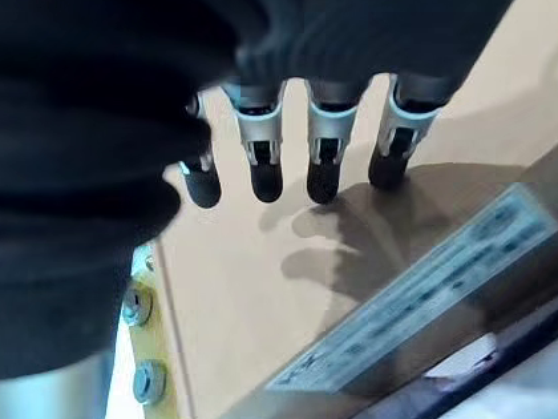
Q1. For this image, is the spot at (267, 71) less than 0.06m away from the camera?
A1. No.

Q2. What distance is the spot at (257, 330) from the camera at in metres? Roughly is fine. Digits only.
A2. 0.14

Q3. Tell me the distance from the viewpoint to the spot at (459, 417). Measure in metres. Roughly is fine. Digits only.
A3. 0.13

Q4. Between the spot at (233, 23) and the spot at (287, 354), which is at greater depth?
A4. spot at (287, 354)

